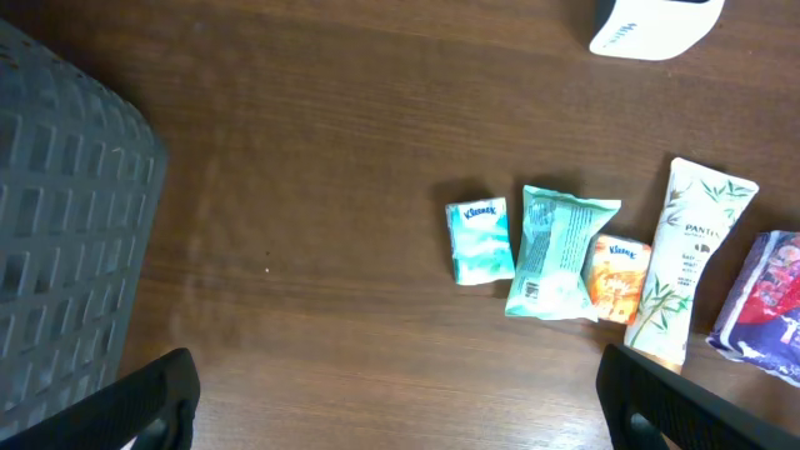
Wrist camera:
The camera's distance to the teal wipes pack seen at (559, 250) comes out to 356 mm.
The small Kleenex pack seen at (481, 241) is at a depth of 365 mm.
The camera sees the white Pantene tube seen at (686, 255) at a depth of 360 mm.
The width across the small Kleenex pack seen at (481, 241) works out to 53 mm.
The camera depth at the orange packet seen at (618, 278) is 375 mm.
